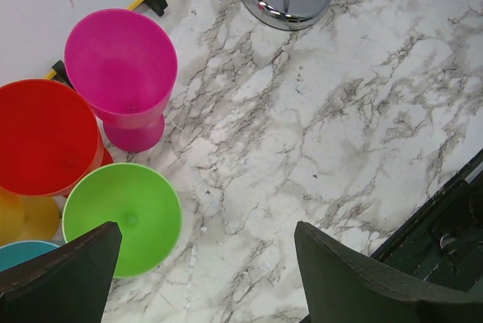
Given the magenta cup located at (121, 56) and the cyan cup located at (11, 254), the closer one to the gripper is the cyan cup.
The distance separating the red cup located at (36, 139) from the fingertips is 20.3 centimetres.
